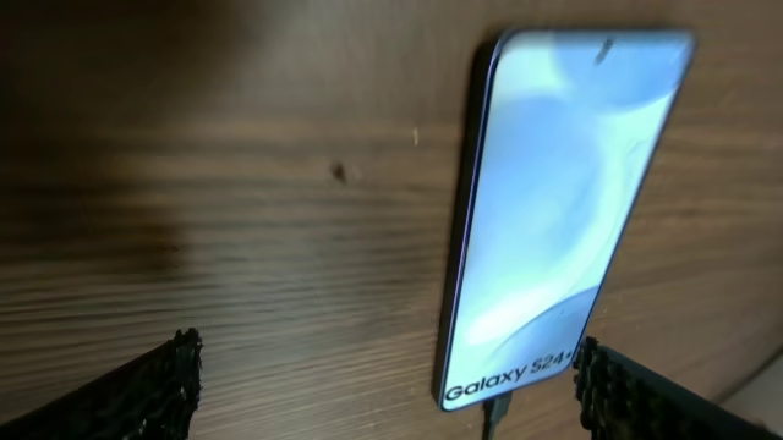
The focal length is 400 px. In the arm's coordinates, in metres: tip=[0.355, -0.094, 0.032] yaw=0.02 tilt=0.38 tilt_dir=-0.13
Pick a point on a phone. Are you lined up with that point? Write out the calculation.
Phone: pixel (575, 89)
Where the gripper would land: (344, 268)
Gap right in the picture ≈ 0.070 m
Gap up in the picture ≈ 0.054 m
Picture right, in the arm's axes = (cos(yaw), sin(yaw)) = (cos(0.02), sin(0.02)) = (1.000, 0.020)
Picture up, in the arm's axes = (-sin(yaw), cos(yaw)) = (-0.020, 1.000)
Move = gap right × picture right + gap up × picture up = 0.070 × (1.000, 0.020) + 0.054 × (-0.020, 1.000) = (0.069, 0.055) m
Target = tip + move = (0.355, -0.094) + (0.069, 0.055) = (0.424, -0.039) m
Length of the move = √(0.069² + 0.055²) = 0.088 m
Lined up (within 0.02 m)? 0.088 ≥ 0.02, so no
